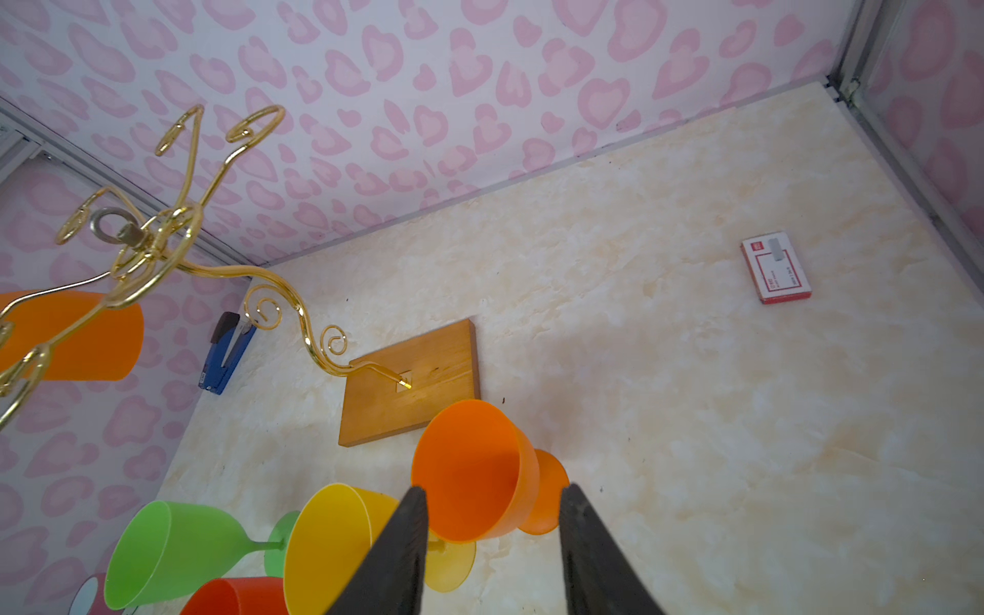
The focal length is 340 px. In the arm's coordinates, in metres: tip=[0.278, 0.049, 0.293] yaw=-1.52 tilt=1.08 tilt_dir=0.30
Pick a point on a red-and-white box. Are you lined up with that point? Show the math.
Red-and-white box: pixel (776, 267)
Spot straight below the gripper: (622, 532)
Gap right in the picture ~ 0.194 m
Gap up in the picture ~ 0.215 m
Picture right, in the arm's axes = (cos(yaw), sin(yaw)) = (cos(-1.52), sin(-1.52)) = (0.051, -0.999)
Picture up, in the arm's axes = (-sin(yaw), cos(yaw)) = (0.999, 0.051)
Move = gap right * picture right + gap up * picture up = 0.194 * (0.051, -0.999) + 0.215 * (0.999, 0.051) = (0.225, -0.183) m
Target = tip + move = (0.278, 0.049) + (0.225, -0.183) = (0.503, -0.134) m
Distance to move = sqrt(0.225**2 + (-0.183)**2) = 0.290 m
Lined up (within 0.02 m)? 0.290 >= 0.02, so no
